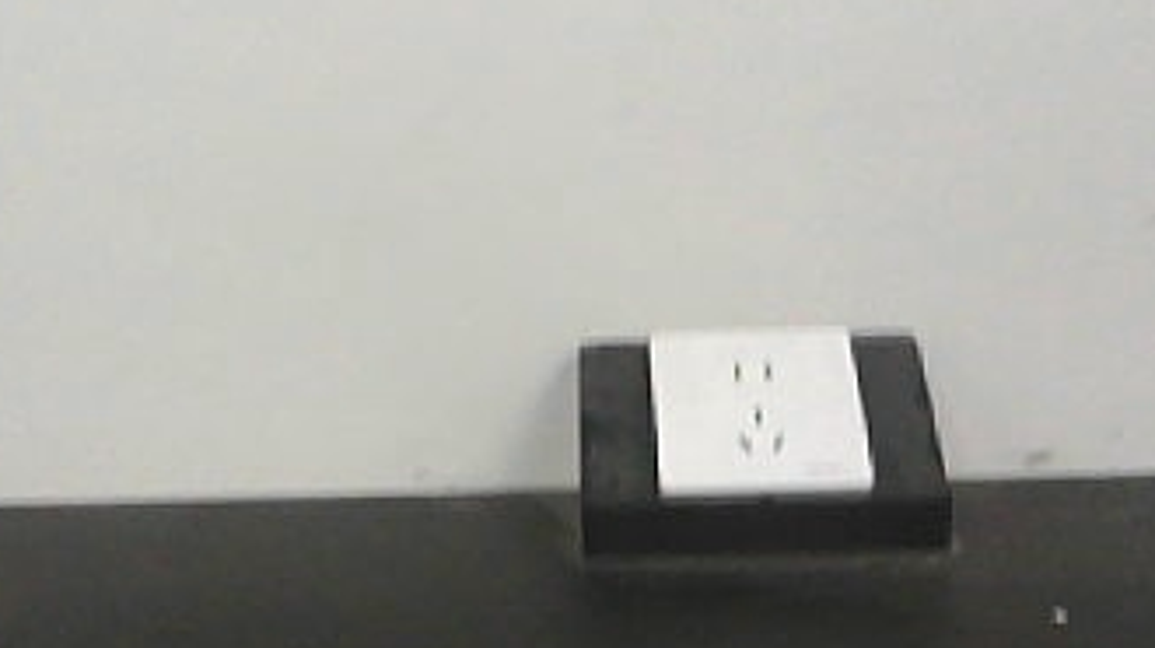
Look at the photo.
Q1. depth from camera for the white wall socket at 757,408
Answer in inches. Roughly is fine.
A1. 27 in

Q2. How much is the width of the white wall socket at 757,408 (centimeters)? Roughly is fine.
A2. 8 cm

